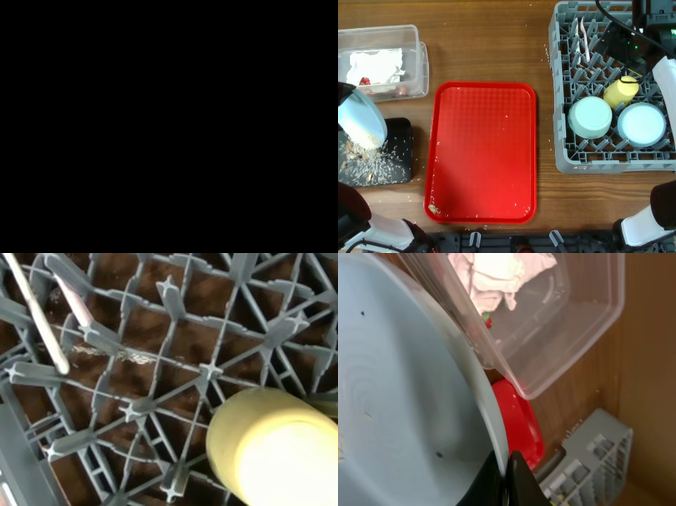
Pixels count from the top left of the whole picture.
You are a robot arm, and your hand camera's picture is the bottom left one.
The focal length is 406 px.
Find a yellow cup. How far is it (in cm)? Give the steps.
Location: (281, 452)
Opposite edges: (244, 503), (315, 408)
Apparent size = sqrt((315 - 244)^2 + (503 - 408)^2) = 119 px
Real size: about 5.8 cm
Distance from the camera = focal length * real size / apparent size = 406 * 5.8 / 119 = 19.8 cm
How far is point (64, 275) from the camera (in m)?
0.277
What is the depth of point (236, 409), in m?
0.243
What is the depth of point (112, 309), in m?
0.323
